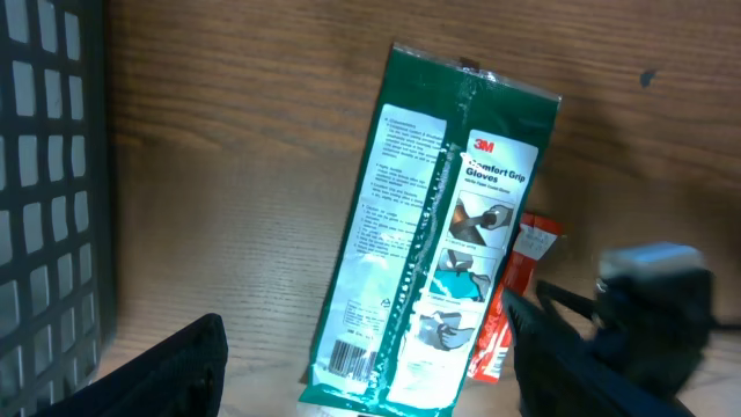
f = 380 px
### Going to the mint-green packet near (461, 125) and then back again, does the gripper move leftward first, in the camera's view? Format: JSON
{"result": "no"}

### Suppose a robot drags the red stick packet near (538, 227) a little to the left. Relative to the image, is that toward the centre or away from the centre? Format: JSON
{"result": "toward the centre"}

### Say someone nudges the red stick packet near (538, 227) straight toward the middle of the picture. Would it slide right or left? Format: JSON
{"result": "left"}

### Is the statement 'the mint-green packet near (461, 125) is to the left of the gripper, as the camera sees it' false or true? Format: JSON
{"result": "false"}

